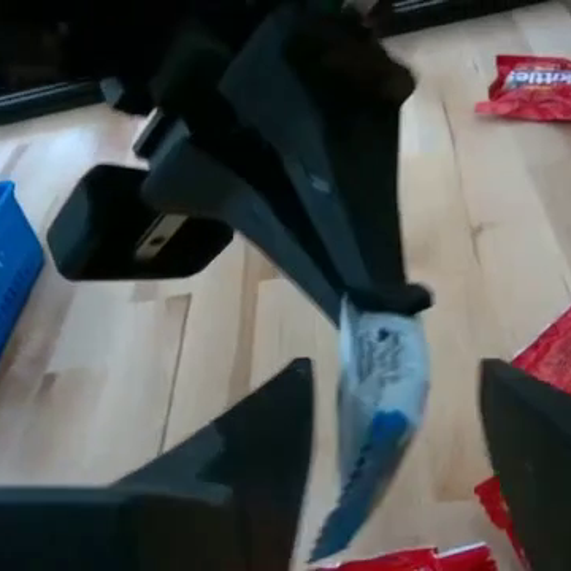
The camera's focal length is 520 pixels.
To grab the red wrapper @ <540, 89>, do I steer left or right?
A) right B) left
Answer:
A
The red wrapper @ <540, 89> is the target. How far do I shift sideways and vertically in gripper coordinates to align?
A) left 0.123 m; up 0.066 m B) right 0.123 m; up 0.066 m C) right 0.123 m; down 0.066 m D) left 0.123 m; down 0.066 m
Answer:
B
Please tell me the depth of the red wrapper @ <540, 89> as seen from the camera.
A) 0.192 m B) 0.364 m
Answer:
B
